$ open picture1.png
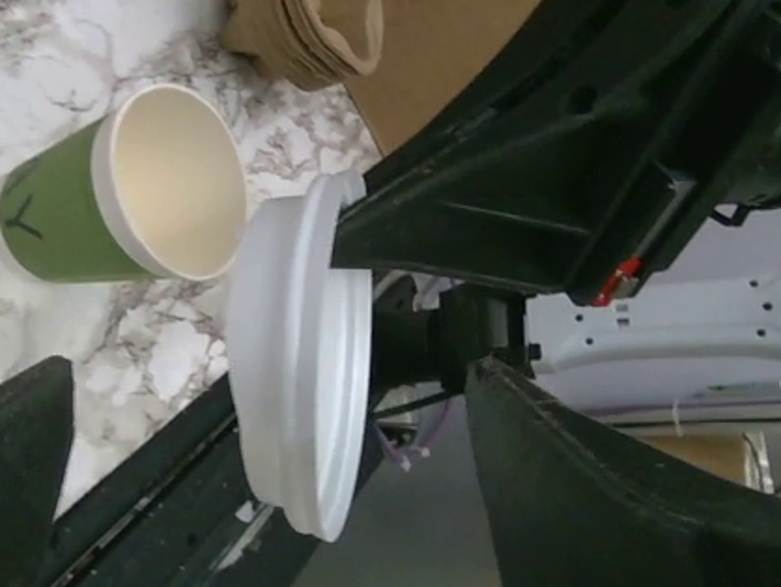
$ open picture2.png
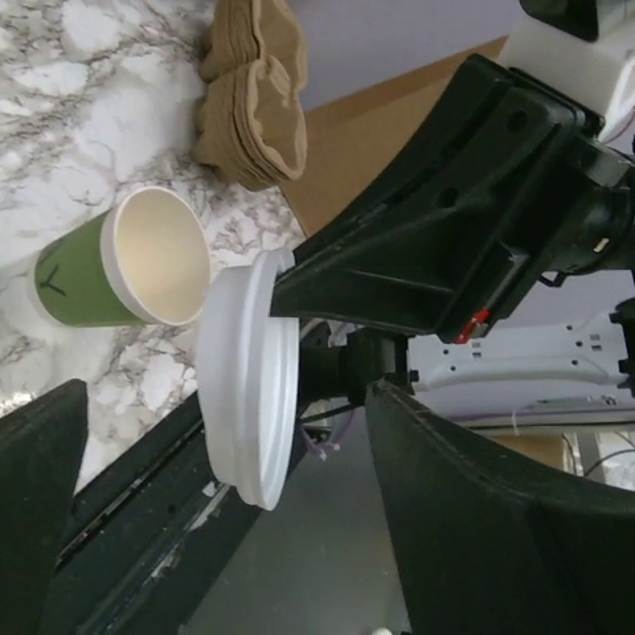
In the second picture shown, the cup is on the left.
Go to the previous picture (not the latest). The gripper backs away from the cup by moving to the right.
